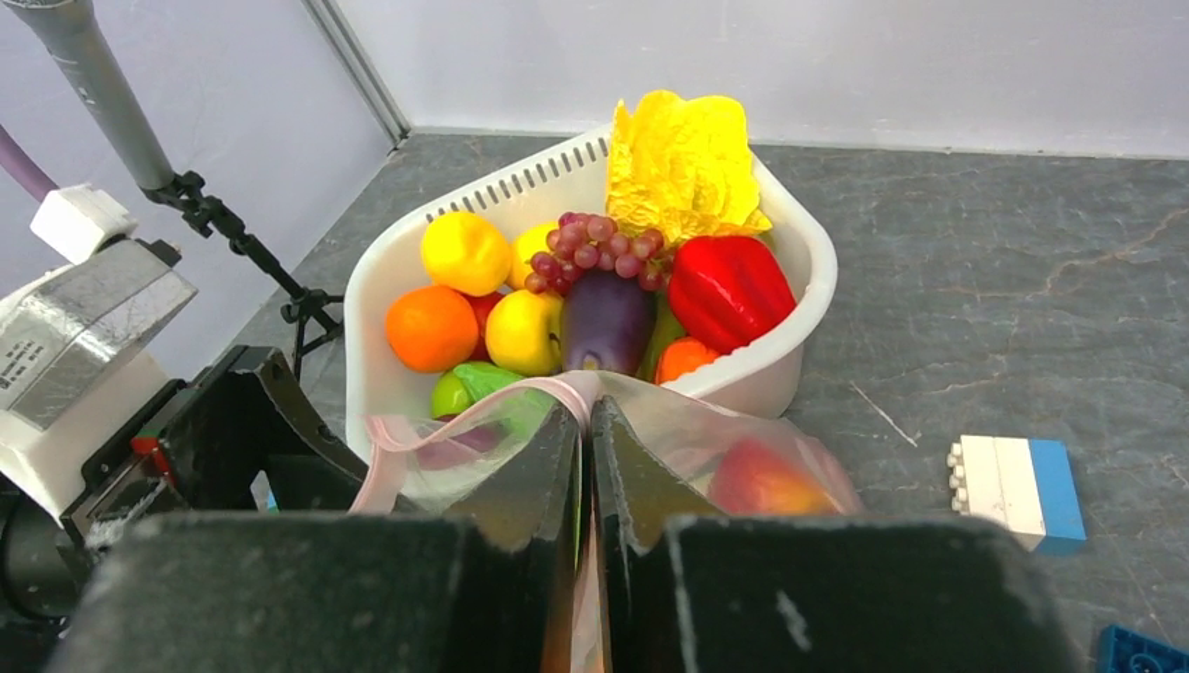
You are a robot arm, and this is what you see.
After a horizontal flip of the picture, which one should I tell a viewer is the leftmost, the red pepper @ (732, 300) or the orange @ (431, 325)?
Answer:
The red pepper.
Which direction should a lid resting on the orange @ (431, 325) be shifted in the image to cover the red pepper @ (732, 300) instead, right or left?
Answer:
Right.
